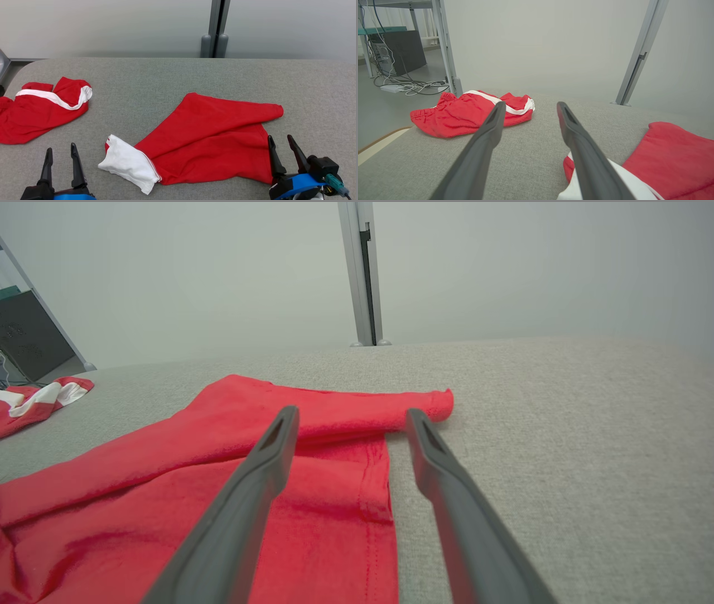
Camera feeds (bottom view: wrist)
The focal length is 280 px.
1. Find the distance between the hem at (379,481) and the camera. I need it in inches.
6.3 inches
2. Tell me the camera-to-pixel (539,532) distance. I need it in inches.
6.0 inches
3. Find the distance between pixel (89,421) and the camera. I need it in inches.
12.6 inches
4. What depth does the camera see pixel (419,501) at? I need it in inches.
6.9 inches
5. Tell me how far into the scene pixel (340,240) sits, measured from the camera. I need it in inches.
22.5 inches
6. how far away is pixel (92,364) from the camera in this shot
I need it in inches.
36.2 inches
